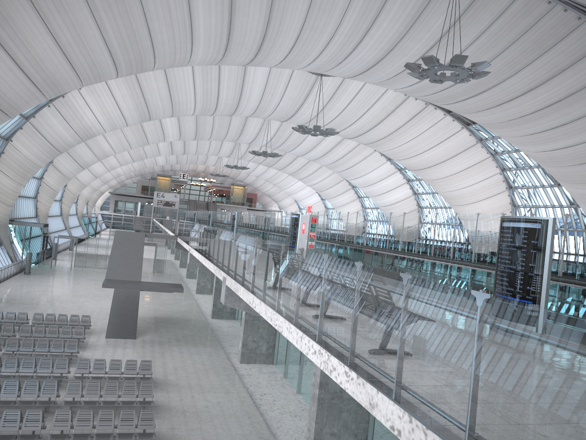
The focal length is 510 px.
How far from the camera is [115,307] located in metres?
27.3

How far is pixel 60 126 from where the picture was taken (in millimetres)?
41258

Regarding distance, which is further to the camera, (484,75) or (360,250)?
(484,75)

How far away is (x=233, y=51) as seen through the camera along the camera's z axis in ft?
97.3

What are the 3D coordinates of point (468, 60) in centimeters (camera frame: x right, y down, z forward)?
(1051, -955, 3041)

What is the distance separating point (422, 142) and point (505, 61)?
20174mm

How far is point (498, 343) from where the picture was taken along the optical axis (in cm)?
308

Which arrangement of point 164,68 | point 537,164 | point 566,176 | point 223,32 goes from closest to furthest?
point 223,32
point 164,68
point 566,176
point 537,164

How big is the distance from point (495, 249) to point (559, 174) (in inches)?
1263

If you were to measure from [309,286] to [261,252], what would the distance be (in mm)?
2867

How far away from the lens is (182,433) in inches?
581

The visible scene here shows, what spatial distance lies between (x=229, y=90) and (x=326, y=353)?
40698 millimetres

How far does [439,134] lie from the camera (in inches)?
1919

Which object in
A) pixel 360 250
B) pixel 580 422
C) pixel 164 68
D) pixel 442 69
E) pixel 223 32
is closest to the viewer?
pixel 580 422

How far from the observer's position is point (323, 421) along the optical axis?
1342 centimetres

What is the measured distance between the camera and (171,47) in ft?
90.4

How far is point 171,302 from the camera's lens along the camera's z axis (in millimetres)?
36414

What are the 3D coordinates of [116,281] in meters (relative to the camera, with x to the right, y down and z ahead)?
(-8.26, 2.88, 23.74)

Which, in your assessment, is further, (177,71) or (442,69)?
(177,71)

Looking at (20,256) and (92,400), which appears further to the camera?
(20,256)

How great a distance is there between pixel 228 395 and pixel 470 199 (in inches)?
1683

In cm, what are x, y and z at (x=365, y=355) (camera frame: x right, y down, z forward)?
(68, 128, 479)

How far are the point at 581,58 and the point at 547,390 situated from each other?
106 feet
